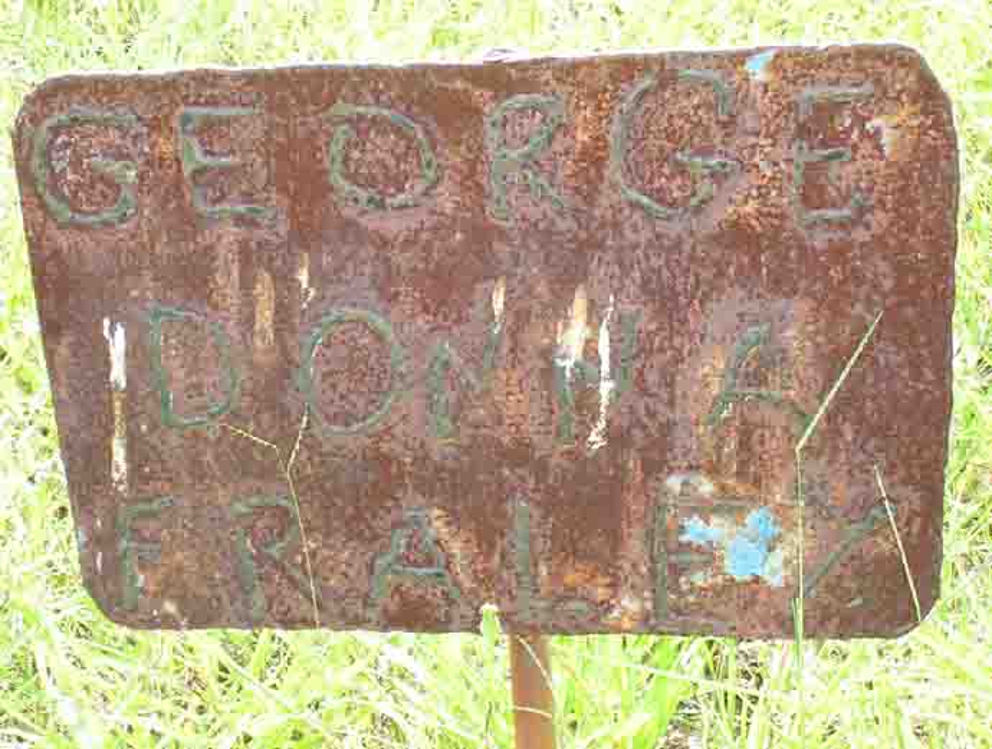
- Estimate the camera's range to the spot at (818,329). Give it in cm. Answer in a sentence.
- The distance from the camera to the spot at (818,329) is 68.8cm.
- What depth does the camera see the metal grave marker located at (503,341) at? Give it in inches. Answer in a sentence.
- The metal grave marker located at (503,341) is at a depth of 27.6in.
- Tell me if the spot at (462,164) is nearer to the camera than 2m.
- Yes.
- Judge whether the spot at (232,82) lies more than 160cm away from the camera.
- No.
